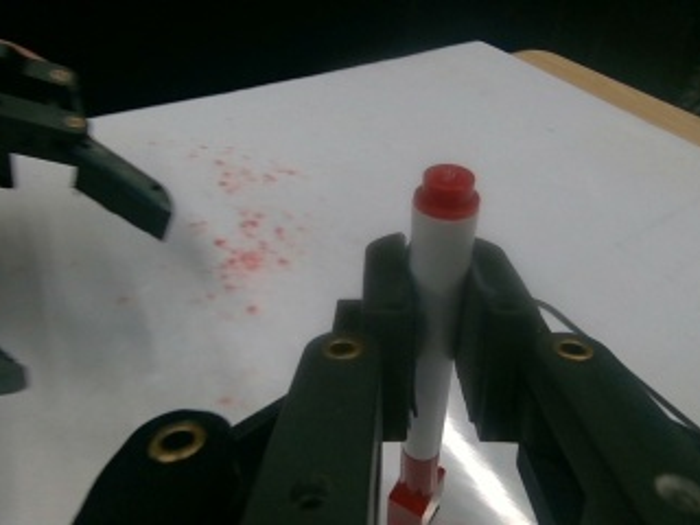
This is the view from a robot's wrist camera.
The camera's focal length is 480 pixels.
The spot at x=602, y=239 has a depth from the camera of 25 cm.
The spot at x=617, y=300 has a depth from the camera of 22 cm.
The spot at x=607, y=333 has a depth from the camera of 20 cm.
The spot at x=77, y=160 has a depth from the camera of 19 cm.
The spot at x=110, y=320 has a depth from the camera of 21 cm.
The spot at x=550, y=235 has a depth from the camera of 25 cm.
